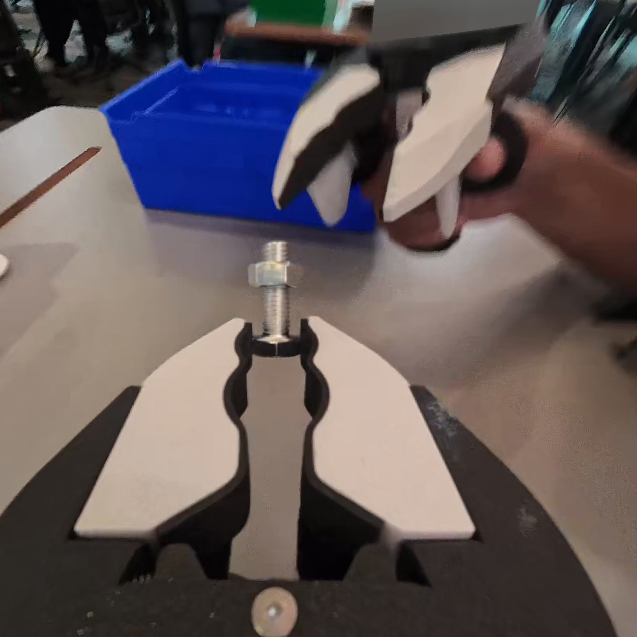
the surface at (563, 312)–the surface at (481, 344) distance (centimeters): 9.4
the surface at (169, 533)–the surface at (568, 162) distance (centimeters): 33.5
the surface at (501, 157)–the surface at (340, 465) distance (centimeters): 15.8
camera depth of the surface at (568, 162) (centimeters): 29.1
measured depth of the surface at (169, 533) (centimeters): 5.8
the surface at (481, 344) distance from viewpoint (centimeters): 31.6
